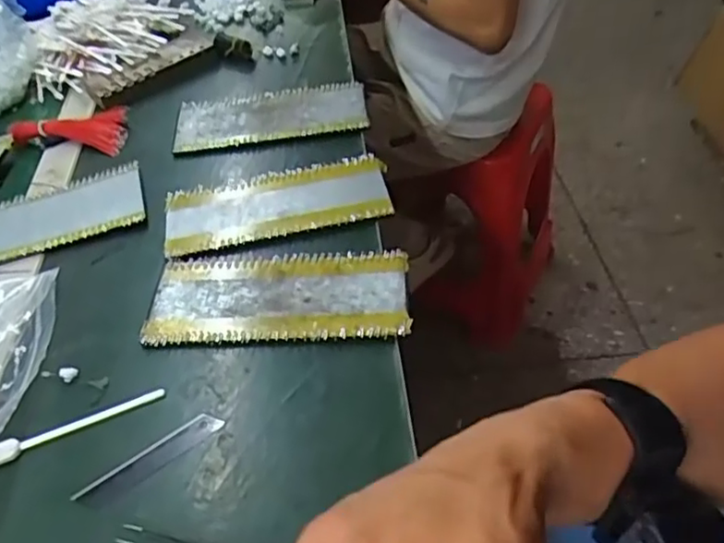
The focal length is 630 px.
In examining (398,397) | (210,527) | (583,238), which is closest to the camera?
(210,527)

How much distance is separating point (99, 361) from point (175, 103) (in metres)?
0.324

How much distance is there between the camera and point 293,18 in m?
0.771

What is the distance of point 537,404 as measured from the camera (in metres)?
0.293

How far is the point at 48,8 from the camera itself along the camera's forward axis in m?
0.782

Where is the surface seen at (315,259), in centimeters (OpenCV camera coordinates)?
(-3.8, -0.9, 50.7)

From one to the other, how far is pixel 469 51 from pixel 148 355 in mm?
652

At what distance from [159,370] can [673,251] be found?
1.318 m

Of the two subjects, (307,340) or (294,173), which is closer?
(307,340)

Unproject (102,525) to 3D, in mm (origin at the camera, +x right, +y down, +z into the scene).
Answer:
(-158, 155, 375)

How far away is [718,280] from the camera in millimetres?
1397

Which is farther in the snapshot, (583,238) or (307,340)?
(583,238)

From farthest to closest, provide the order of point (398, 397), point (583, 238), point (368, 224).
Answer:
1. point (583, 238)
2. point (368, 224)
3. point (398, 397)

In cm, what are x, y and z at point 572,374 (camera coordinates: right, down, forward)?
(41.8, 20.5, 127.3)

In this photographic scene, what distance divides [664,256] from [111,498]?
1.367 meters

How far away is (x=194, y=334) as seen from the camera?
46.4cm

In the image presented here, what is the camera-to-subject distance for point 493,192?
129.7cm

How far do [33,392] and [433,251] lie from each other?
2.963ft

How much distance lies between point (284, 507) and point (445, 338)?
919 mm

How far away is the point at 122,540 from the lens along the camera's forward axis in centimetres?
36.9

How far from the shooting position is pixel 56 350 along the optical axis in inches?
18.21

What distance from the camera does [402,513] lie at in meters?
0.222

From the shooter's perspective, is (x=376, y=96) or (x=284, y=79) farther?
(x=376, y=96)
